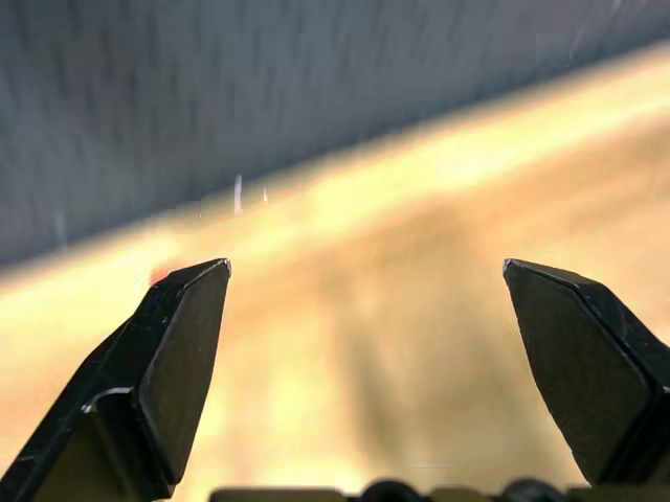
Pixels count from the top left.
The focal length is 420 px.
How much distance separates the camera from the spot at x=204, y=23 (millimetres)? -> 209
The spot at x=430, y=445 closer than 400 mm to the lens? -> Yep.
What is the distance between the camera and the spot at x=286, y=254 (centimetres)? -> 28
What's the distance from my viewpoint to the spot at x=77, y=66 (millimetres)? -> 208
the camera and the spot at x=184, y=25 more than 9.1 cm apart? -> Yep.
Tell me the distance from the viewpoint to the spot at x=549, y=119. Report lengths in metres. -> 0.30
